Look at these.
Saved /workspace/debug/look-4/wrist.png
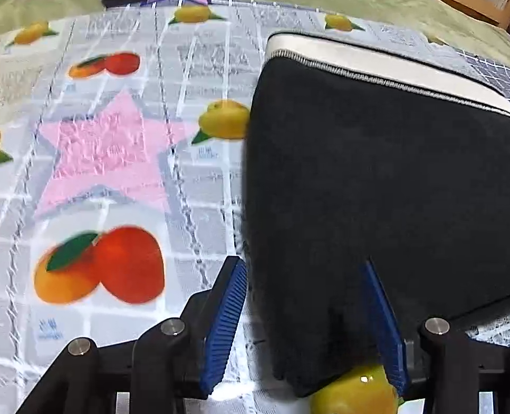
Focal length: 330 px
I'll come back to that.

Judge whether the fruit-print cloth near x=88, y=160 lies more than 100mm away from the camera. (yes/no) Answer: Yes.
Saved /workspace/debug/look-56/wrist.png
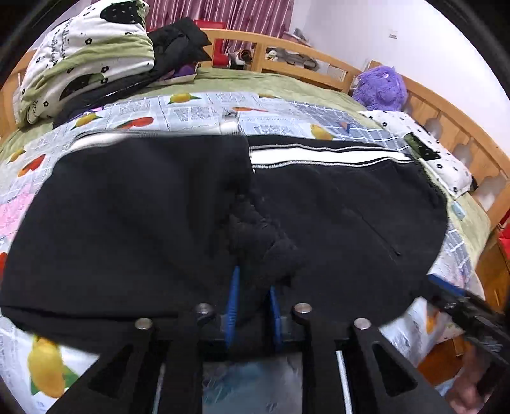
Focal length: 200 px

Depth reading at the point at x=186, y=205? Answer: About 151mm.
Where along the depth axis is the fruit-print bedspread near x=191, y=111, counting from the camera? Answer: About 333mm.
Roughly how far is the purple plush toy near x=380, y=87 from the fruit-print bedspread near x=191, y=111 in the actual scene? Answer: About 1163mm.
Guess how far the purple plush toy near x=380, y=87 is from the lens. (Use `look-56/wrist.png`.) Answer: About 785mm.
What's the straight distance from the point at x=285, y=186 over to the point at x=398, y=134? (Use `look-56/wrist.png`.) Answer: About 881mm.
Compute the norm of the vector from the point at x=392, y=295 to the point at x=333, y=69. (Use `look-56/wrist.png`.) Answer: About 1715mm.
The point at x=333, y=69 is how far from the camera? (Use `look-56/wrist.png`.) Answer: About 1130mm.
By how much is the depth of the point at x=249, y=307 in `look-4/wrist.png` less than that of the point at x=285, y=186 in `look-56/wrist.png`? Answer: 33mm.
